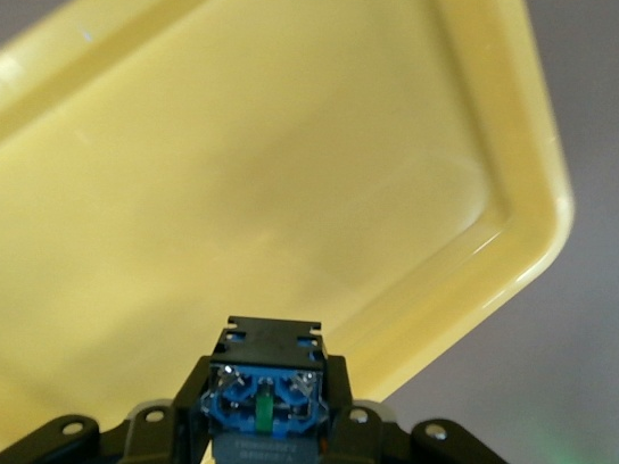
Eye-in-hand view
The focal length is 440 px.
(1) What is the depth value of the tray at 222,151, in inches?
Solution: about 8.3 in
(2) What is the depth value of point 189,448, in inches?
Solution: about 4.8 in
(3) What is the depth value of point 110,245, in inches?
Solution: about 8.2 in
